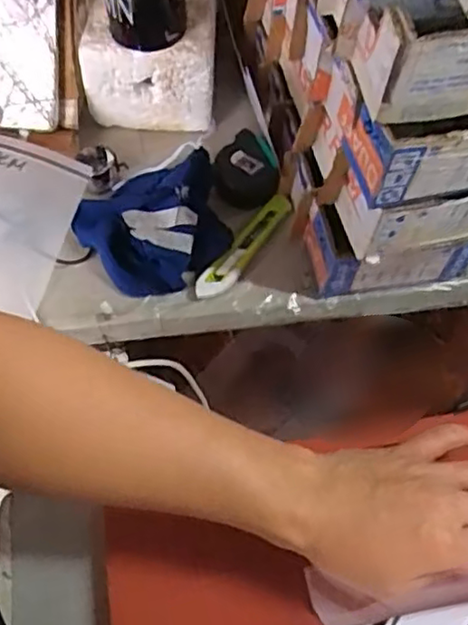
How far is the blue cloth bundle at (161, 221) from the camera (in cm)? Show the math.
Edge pixels: (71, 230), (211, 166)
Real span across the line of sight ≈ 15.9 cm
Apparent span = √((211 − 71)² + (230 − 166)²) = 154 px
Focal length ≈ 650 px
Depth = focal length × real span ÷ apparent span = 650 × 15.9 ÷ 154 = 67.1 cm
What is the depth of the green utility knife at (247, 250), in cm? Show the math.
Edge pixels: (289, 199), (198, 299)
Real span across the line of sight ≈ 14.1 cm
Apparent span = √((289 − 198)² + (299 − 199)²) = 135 px
Depth = focal length × real span ÷ apparent span = 650 × 14.1 ÷ 135 = 67.9 cm
